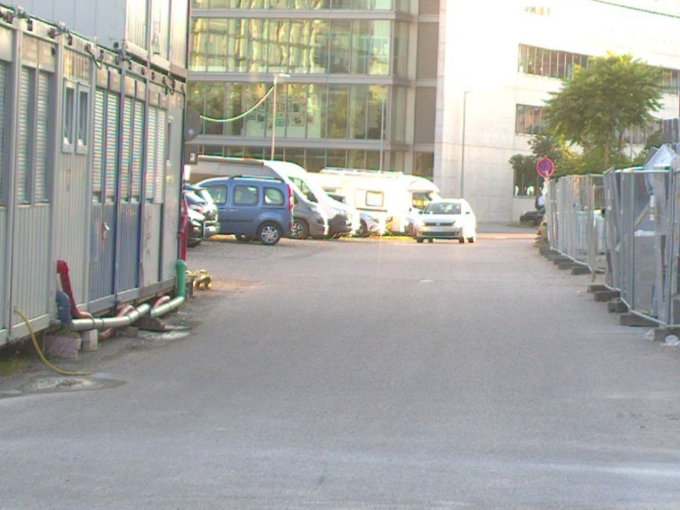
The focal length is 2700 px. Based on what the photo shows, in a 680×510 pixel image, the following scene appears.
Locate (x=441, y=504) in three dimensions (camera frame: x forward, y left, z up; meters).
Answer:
(13.87, -0.52, -1.28)

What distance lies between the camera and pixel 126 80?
2821cm

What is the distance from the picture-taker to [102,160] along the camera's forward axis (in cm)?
2691

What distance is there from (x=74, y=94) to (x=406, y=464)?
962cm

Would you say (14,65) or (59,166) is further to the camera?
(59,166)

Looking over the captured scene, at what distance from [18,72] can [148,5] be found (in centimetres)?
852

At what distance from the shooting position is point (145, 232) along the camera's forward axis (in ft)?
99.8

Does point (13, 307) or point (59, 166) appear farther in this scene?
point (59, 166)

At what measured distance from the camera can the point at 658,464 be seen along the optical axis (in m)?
16.3

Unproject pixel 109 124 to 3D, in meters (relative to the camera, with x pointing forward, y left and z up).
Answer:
(27.35, 2.31, 1.30)

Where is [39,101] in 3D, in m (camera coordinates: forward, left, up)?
(22.64, 2.50, 1.27)

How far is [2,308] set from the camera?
70.4ft

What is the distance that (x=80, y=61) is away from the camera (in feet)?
82.3

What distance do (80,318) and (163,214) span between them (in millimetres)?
6979

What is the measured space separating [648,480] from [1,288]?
24.6ft

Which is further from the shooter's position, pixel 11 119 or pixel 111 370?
pixel 111 370

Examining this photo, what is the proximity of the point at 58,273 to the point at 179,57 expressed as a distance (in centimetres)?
913

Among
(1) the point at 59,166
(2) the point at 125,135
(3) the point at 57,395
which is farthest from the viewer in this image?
(2) the point at 125,135

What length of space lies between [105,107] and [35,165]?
444cm

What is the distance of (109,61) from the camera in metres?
27.3

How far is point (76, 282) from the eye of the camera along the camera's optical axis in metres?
25.2

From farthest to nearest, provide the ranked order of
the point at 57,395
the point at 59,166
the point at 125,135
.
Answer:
1. the point at 125,135
2. the point at 59,166
3. the point at 57,395

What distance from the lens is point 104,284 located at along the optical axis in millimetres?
27452
